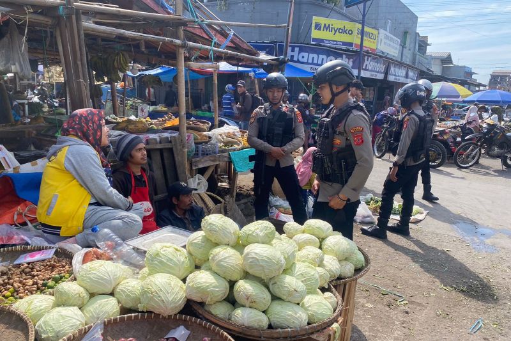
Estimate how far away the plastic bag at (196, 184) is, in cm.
510.5
